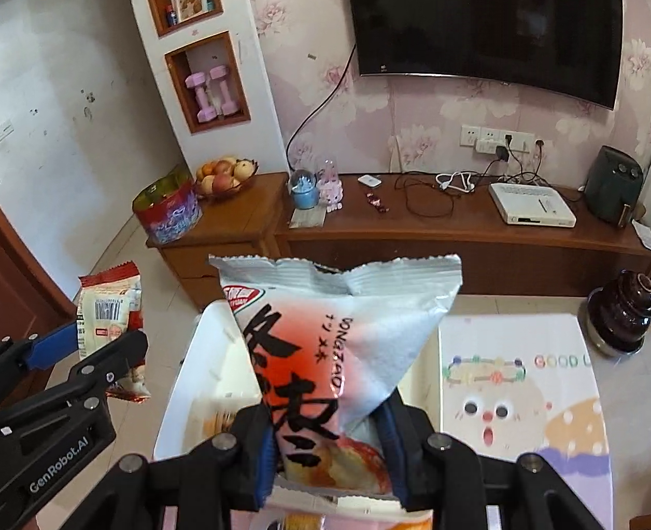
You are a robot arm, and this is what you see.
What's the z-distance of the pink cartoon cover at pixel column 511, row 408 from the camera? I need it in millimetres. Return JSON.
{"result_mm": 334}
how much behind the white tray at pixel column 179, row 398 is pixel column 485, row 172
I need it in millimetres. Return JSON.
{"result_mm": 902}
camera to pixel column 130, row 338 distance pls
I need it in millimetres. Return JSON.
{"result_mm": 149}
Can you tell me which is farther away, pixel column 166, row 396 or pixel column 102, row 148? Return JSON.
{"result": "pixel column 102, row 148"}
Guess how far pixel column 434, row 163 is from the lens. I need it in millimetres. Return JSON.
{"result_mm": 1275}
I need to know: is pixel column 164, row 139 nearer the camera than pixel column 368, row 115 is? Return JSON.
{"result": false}
